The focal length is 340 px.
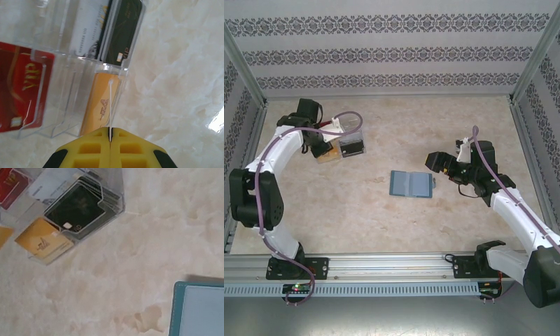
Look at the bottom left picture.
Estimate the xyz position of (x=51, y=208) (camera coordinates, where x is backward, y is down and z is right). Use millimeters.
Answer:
(-433, -53, -74)

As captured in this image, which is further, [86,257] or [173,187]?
[86,257]

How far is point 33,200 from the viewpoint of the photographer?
1.492 ft

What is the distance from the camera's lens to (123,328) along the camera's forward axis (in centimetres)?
36.0

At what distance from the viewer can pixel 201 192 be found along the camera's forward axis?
0.309 m

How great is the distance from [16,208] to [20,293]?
18.3 cm

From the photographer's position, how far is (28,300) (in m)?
0.577

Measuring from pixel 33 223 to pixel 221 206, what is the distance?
0.889 feet

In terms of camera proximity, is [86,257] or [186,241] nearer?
[186,241]

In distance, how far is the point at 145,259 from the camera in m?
0.354

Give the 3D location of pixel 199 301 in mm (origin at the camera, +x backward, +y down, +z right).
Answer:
(-273, 41, 73)

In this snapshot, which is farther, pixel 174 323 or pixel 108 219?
pixel 108 219

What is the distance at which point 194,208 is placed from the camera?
312mm

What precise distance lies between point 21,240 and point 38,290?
0.279 ft

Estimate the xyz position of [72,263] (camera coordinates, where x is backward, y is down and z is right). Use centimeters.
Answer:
(-47.8, 1.7, -5.4)

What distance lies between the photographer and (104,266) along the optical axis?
0.413 meters

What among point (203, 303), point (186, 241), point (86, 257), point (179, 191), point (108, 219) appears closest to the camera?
point (203, 303)

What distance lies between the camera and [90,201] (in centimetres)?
40.2

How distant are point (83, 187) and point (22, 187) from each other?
11.4 cm

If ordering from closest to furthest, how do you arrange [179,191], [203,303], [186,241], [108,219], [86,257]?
[203,303], [186,241], [179,191], [108,219], [86,257]

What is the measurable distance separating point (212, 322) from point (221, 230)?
0.259 ft

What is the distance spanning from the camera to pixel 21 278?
62.4 cm

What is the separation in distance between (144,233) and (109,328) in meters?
0.114
